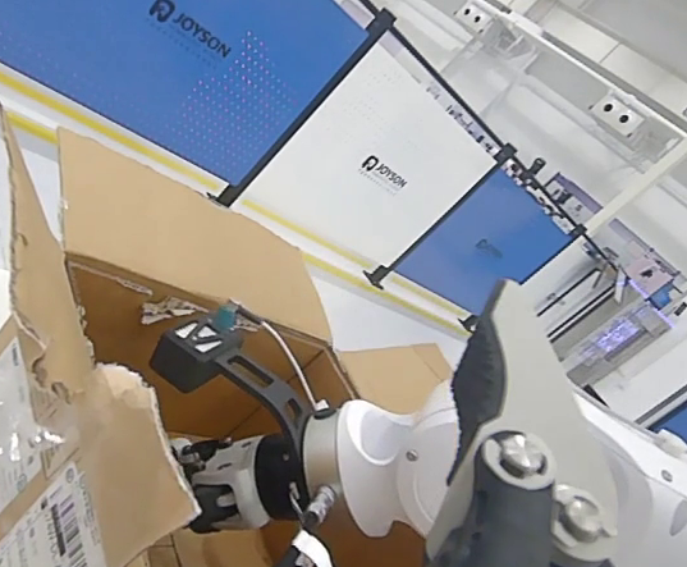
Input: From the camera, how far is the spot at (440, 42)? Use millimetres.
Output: Around 8032 mm
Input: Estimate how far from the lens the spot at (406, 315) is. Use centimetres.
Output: Around 400.5 cm
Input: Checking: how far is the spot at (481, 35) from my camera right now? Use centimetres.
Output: Around 792.3 cm
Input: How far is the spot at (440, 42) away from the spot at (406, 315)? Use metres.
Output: Around 5.229 m
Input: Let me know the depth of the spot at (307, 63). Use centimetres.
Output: Around 259.0 cm
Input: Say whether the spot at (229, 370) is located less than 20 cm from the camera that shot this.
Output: No
